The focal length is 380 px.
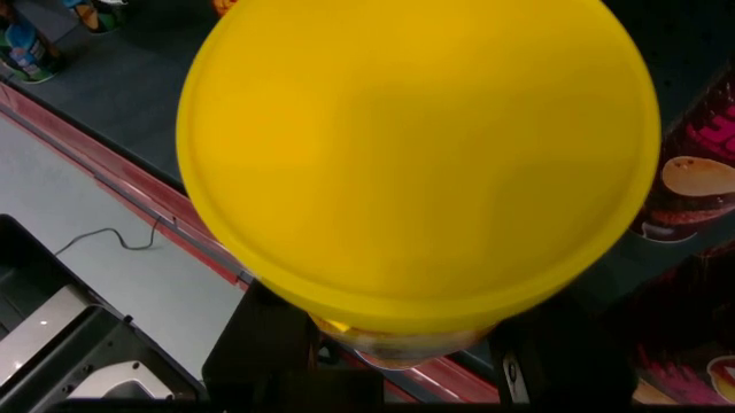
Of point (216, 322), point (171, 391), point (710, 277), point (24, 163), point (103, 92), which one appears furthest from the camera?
point (24, 163)

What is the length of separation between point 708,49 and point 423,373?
37.2cm

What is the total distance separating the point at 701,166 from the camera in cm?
23.0

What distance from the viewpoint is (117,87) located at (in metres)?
0.509

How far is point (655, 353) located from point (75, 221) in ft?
6.012

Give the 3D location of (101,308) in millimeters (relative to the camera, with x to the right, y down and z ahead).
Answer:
(-327, 124, 469)

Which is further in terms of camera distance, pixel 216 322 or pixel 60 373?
pixel 216 322

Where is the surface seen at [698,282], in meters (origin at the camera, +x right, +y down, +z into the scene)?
(0.125, 0.028, 0.142)

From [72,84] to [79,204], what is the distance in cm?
125.3

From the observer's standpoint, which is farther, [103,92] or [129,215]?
[129,215]

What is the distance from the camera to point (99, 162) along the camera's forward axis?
0.485m

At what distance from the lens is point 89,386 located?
42.1 cm

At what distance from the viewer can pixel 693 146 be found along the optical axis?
225mm

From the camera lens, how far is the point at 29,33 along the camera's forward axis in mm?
500

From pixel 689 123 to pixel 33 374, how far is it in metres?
0.643

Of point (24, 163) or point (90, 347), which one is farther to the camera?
point (24, 163)

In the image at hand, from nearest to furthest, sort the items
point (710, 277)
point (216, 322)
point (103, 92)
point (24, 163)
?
point (710, 277), point (103, 92), point (216, 322), point (24, 163)

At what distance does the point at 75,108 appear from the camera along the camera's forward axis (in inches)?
19.71

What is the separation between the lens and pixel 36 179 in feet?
5.257

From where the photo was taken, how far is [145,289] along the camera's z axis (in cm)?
133.8

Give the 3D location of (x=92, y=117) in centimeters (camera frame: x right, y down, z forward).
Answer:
(-35.2, -11.6, 48.7)

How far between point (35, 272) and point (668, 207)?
0.682m

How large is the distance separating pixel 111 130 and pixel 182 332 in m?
0.980
